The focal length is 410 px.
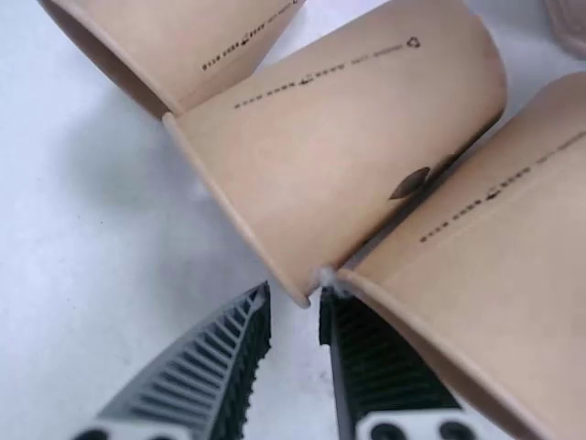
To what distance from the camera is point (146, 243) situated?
0.179 metres

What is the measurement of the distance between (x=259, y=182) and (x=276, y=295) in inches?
2.76

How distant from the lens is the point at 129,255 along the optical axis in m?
0.179

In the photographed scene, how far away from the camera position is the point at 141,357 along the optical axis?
17.0 centimetres

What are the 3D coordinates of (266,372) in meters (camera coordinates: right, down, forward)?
(-0.010, 0.057, 0.158)

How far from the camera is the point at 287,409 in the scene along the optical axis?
0.504 ft

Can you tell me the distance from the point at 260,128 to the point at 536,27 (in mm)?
126

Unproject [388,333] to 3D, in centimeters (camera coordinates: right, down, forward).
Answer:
(2.4, 2.8, 10.3)

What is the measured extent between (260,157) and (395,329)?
0.182ft

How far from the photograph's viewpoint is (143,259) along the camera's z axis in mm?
178

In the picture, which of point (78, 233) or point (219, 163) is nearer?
point (219, 163)

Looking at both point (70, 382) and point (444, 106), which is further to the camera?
point (70, 382)

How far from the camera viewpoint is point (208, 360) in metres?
0.096

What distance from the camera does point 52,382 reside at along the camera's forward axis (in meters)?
0.177

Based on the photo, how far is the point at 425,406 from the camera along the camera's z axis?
0.081 metres

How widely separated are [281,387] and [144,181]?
0.105m

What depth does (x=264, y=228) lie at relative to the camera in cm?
10.5

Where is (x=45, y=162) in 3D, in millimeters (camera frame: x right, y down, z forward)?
(-118, -28, 199)

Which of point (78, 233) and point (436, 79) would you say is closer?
point (436, 79)

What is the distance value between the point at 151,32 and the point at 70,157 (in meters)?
0.100
